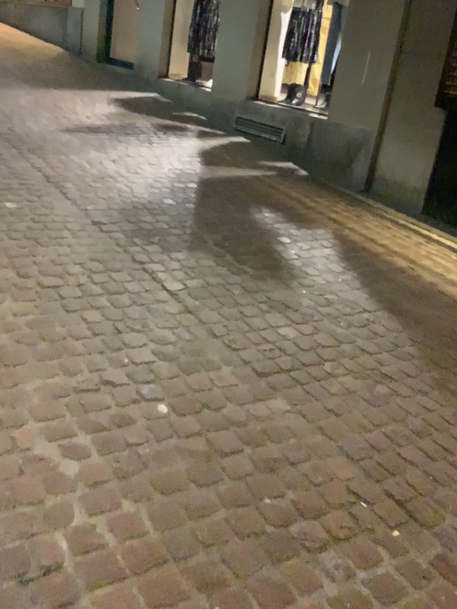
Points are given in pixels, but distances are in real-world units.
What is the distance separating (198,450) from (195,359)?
55 cm

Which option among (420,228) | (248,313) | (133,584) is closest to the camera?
(133,584)

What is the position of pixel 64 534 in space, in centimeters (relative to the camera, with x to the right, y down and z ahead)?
(-41, 58, 171)

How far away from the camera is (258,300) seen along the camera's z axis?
10.6 feet

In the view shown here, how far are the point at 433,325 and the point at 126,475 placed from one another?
77.3 inches

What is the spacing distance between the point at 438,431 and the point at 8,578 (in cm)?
159

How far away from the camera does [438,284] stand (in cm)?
390

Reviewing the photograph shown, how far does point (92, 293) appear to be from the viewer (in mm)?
2931

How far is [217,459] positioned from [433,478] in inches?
28.4

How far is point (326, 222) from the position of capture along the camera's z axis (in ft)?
15.0

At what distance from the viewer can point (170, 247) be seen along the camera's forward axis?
3632 millimetres

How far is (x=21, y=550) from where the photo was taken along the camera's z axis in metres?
1.64

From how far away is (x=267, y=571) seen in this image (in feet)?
5.72

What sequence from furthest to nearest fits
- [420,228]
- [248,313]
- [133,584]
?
[420,228] → [248,313] → [133,584]

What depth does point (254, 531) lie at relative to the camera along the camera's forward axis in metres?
1.86

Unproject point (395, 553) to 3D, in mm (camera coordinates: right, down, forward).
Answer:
(463, 688, 1907)

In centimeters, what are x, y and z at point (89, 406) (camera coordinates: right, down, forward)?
(-46, 33, 221)

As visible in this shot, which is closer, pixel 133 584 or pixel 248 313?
pixel 133 584

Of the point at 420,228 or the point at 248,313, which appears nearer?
the point at 248,313

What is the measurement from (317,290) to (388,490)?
1.50m

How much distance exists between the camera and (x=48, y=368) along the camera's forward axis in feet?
7.71

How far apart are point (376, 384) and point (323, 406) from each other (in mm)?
332
